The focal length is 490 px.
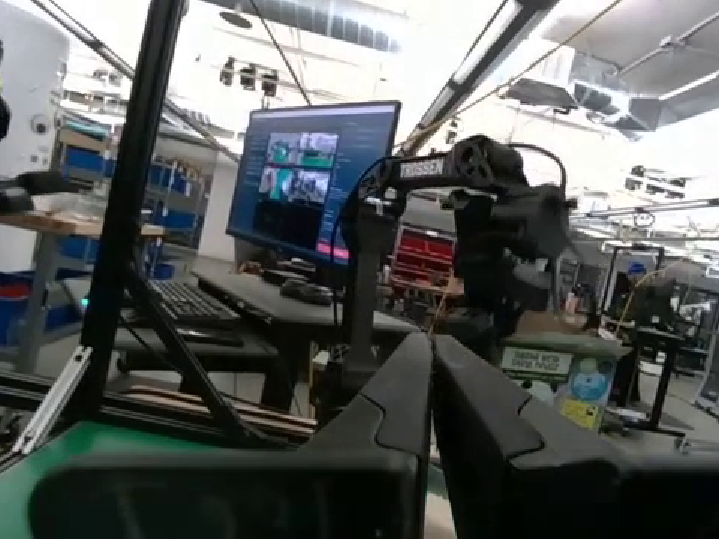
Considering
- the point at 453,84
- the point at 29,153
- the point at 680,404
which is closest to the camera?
the point at 453,84

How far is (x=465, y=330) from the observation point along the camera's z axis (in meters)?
0.508

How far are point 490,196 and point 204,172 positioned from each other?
5.400m

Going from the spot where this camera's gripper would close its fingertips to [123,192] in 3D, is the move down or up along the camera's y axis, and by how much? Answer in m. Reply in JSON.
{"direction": "up", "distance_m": 0.127}

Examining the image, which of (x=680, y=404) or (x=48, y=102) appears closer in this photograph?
(x=48, y=102)

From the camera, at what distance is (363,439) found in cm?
6.2

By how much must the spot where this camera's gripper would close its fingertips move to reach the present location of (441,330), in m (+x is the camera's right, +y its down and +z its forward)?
(0.072, 0.047, 0.415)

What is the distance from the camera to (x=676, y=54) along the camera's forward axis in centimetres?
362.9

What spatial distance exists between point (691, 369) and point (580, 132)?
2.666 meters

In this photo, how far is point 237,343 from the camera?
107.8 centimetres

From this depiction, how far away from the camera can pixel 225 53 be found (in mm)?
5247

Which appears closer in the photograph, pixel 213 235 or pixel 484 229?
pixel 484 229

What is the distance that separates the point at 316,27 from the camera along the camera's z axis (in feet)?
12.844

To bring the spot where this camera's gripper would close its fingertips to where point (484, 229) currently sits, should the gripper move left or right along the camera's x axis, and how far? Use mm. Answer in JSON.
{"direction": "right", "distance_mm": 123}

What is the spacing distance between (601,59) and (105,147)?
15.628 feet

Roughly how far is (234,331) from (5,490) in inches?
24.19

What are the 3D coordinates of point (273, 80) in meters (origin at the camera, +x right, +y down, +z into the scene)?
(-0.918, -2.032, 5.287)

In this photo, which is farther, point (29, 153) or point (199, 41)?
point (199, 41)

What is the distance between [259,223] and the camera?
1.568 metres

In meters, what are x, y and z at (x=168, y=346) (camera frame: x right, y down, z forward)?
(-0.283, 0.115, 0.739)

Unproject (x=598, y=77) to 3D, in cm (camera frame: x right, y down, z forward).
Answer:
(202.2, -162.9, 399.6)

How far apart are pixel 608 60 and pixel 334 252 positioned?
3884mm

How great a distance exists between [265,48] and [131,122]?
16.752 feet

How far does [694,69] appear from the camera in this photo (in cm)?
375.0

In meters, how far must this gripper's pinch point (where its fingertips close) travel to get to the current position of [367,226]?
0.630

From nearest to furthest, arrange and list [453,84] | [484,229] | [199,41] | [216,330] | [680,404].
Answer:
1. [484,229]
2. [216,330]
3. [453,84]
4. [680,404]
5. [199,41]

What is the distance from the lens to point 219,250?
5559mm
